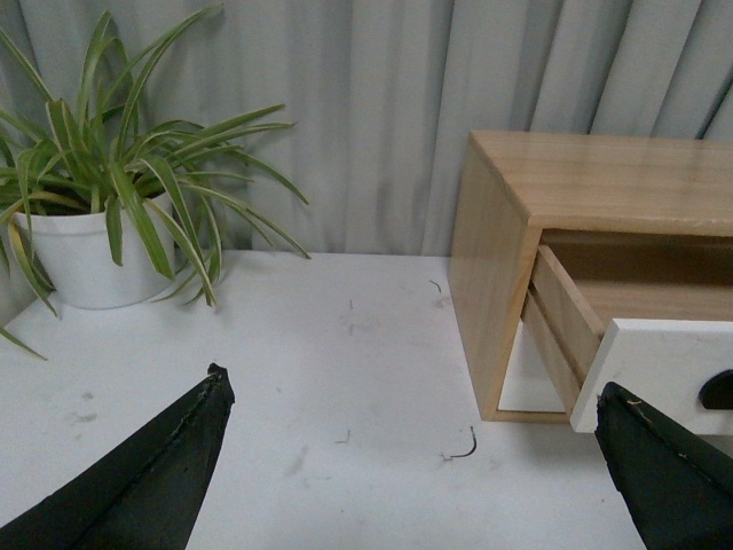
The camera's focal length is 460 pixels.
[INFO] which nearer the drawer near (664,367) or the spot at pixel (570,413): drawer near (664,367)
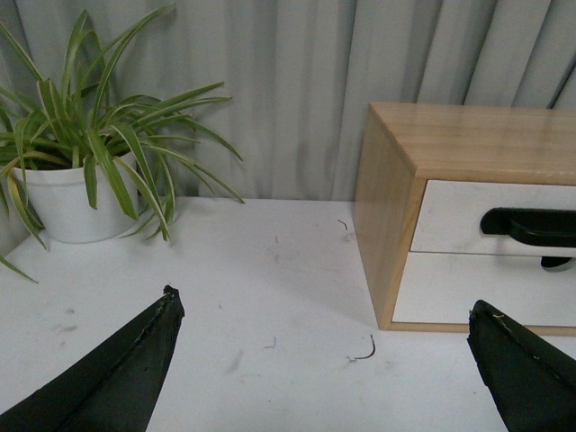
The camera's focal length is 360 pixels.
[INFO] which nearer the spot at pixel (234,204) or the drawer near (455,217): drawer near (455,217)
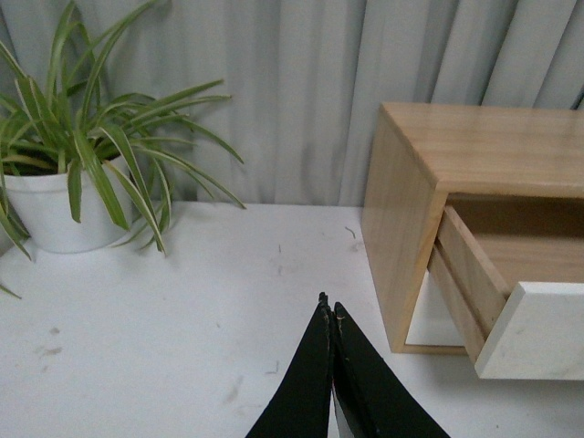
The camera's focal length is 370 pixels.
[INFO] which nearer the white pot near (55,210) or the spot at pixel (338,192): white pot near (55,210)
